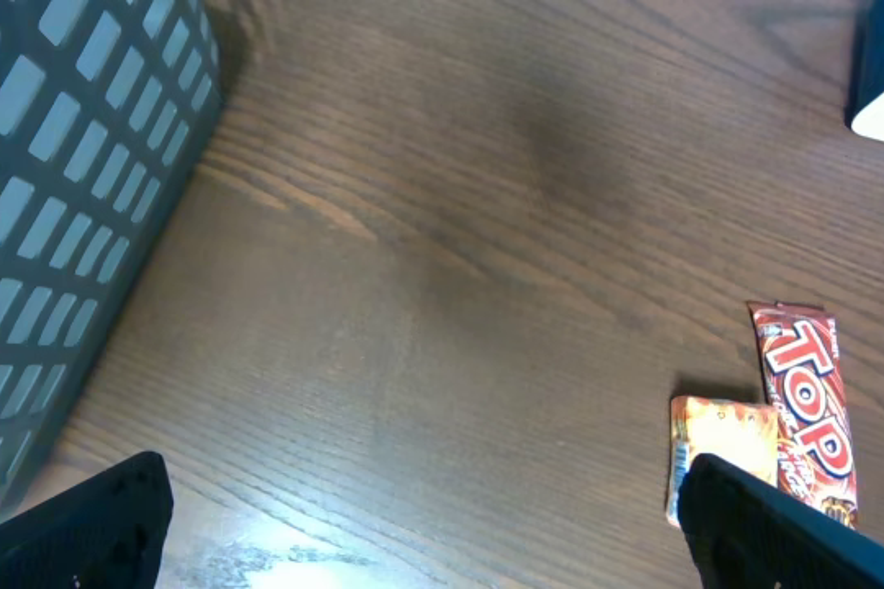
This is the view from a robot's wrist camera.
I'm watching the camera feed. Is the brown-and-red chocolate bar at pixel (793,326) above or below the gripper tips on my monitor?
above
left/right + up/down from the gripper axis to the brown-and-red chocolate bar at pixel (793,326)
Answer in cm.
right by 23.6cm and down by 9.4cm
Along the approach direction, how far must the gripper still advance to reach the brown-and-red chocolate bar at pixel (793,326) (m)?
0.225m
